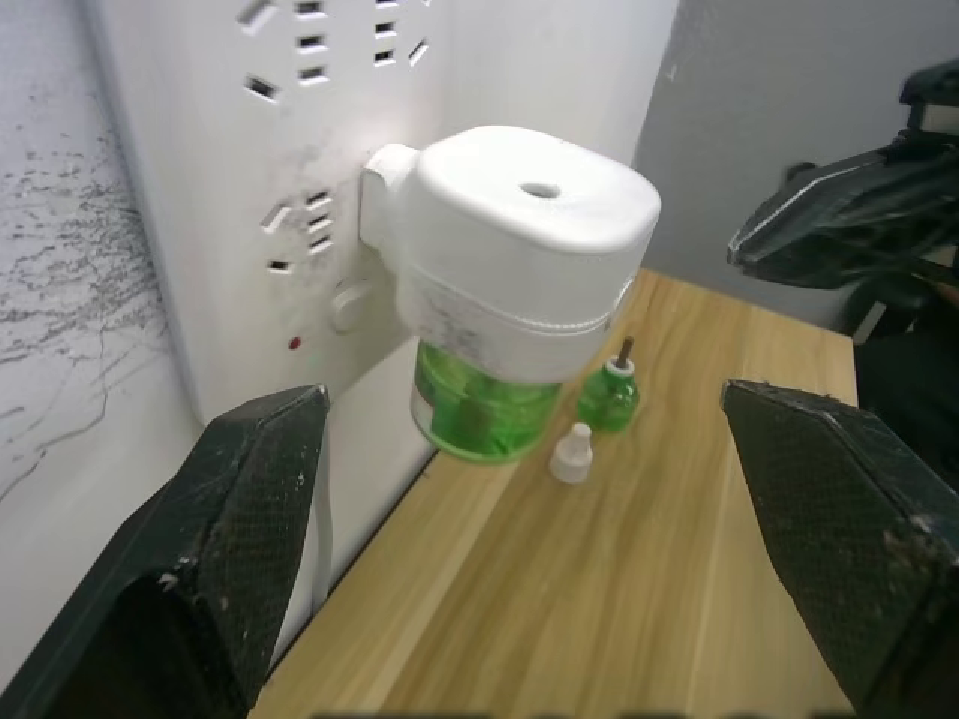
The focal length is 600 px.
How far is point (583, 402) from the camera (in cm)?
45.4
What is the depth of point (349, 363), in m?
0.20
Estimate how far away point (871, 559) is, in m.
0.07
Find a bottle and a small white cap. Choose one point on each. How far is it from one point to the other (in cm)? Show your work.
Bottle: pixel (610, 393), depth ≈ 44.2 cm
Small white cap: pixel (571, 463), depth ≈ 40.5 cm
Gap in the image plane ≈ 5.7 cm
Depth gap = 44.2 - 40.5 = 3.7 cm
Total distance = sqrt(gap in the image plane^2 + depth gap^2) = sqrt(5.7^2 + 3.7^2) = 6.8 cm
